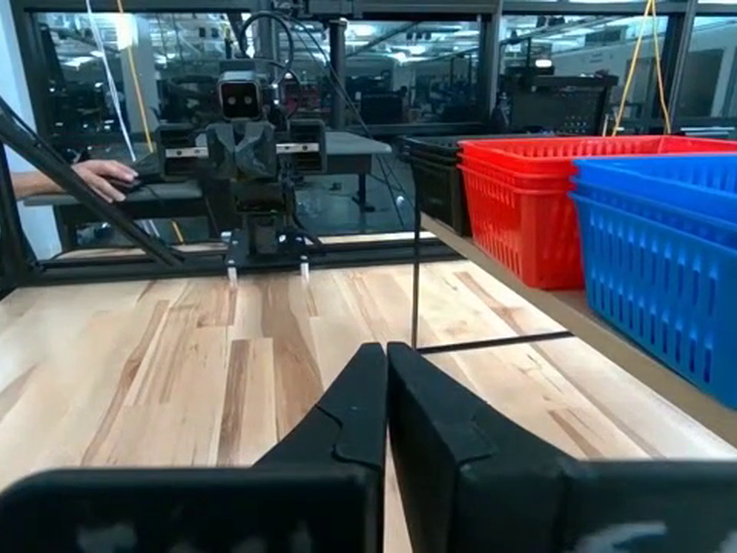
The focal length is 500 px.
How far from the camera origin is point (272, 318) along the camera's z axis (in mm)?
589

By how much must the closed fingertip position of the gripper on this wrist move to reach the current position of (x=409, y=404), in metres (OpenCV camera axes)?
(0.002, 0.002, -0.029)

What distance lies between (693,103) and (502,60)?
1583 millimetres

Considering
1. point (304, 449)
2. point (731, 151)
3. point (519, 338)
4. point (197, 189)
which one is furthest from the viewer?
point (197, 189)

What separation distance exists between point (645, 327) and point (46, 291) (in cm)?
72.0

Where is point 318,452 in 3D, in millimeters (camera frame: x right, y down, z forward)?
(-6, 21, 60)

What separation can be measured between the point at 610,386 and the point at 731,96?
4.686 meters

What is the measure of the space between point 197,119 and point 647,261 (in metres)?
0.526

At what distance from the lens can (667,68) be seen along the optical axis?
3743 mm

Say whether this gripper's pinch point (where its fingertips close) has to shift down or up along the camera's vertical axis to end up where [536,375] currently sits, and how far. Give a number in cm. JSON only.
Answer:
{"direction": "down", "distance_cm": 7.4}

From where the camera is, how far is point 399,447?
0.284 ft

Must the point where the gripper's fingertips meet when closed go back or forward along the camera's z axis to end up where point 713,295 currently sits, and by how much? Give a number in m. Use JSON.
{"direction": "forward", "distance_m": 0.054}

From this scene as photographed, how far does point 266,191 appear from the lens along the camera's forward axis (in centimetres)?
71.1

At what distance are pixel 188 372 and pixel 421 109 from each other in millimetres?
3658

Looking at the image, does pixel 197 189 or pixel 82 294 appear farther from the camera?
pixel 197 189

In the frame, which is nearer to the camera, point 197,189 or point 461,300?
point 461,300

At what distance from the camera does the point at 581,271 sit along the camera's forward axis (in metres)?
0.270

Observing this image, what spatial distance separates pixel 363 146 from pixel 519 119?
1.398m

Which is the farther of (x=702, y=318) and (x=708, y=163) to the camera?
(x=708, y=163)

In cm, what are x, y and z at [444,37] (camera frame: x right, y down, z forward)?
(55.7, -176.6, 370.5)

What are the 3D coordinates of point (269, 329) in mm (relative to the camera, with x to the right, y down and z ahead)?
(-113, 60, 562)

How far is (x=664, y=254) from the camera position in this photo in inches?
7.12

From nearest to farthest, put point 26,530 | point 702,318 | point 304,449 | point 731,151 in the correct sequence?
point 26,530, point 304,449, point 702,318, point 731,151

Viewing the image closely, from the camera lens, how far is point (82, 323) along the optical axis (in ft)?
1.865

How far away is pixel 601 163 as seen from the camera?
21.8 centimetres

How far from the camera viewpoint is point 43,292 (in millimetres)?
655

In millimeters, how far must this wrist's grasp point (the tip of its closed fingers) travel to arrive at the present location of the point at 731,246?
114
